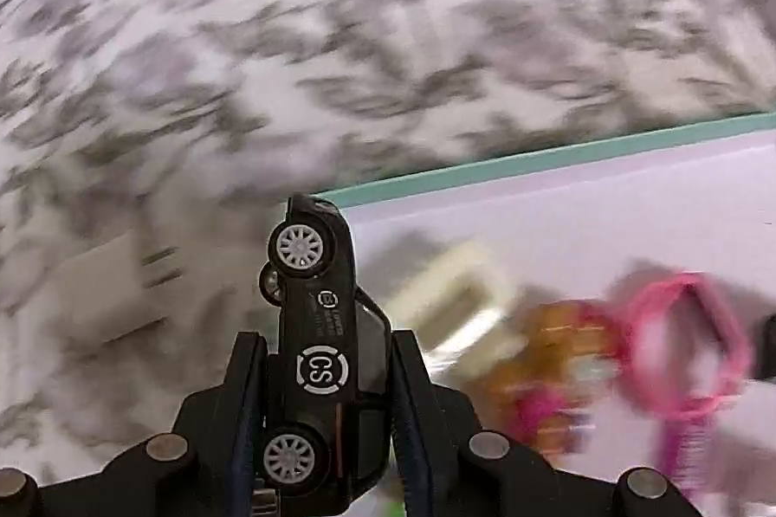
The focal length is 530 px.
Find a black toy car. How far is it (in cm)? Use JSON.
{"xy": [328, 371], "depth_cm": 10.1}
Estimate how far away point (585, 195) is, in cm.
22.4
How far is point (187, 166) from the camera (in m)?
0.272
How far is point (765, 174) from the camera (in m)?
0.206
